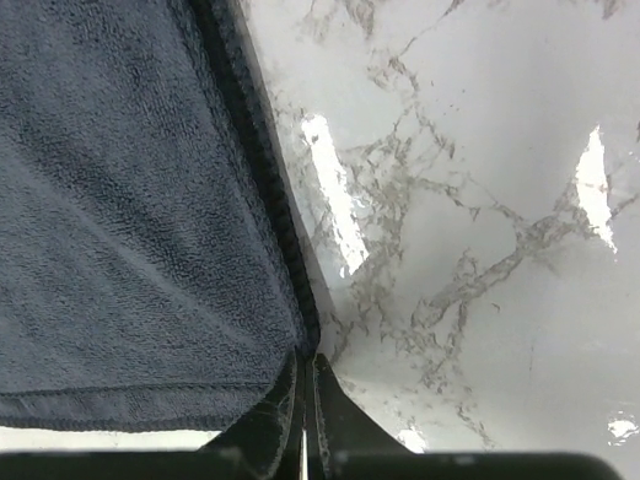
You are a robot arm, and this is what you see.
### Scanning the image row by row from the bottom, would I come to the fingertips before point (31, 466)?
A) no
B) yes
A)

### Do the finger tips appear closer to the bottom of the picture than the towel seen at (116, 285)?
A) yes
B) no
A)

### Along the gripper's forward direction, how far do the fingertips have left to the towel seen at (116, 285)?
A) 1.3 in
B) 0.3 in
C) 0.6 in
A)

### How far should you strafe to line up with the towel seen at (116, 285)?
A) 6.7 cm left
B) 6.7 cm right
A)

